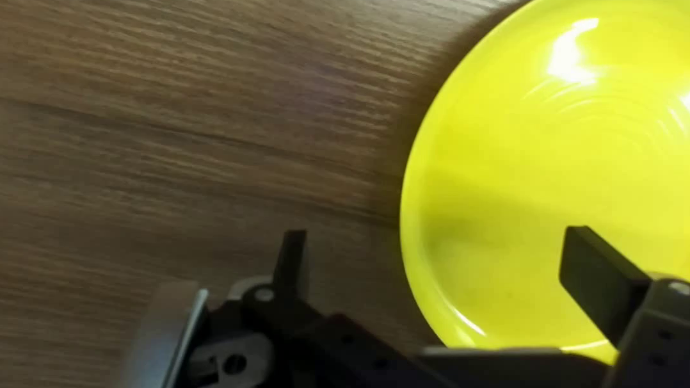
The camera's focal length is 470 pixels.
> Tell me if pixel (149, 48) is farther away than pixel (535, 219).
No.
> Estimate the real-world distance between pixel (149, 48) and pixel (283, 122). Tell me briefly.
Approximately 2.2 inches.
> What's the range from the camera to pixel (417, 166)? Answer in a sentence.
The camera is 7.6 inches from pixel (417, 166).
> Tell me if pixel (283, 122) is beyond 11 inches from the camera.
No.
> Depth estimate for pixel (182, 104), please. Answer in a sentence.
It's roughly 7.2 inches from the lens.
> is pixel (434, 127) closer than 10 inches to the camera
Yes.
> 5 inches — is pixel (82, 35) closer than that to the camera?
No.
